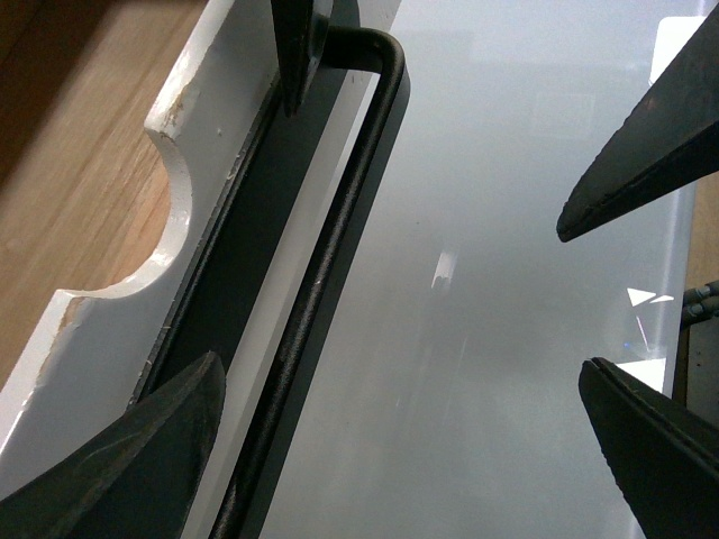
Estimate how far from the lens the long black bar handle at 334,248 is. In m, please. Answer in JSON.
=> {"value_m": 0.112}
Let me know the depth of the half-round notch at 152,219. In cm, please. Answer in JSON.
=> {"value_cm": 18.3}
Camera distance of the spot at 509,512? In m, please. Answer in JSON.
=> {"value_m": 0.226}
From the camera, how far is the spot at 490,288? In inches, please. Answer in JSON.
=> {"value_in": 10.8}
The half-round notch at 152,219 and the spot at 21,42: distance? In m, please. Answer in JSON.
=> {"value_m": 0.176}
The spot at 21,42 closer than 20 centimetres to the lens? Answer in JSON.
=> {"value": false}
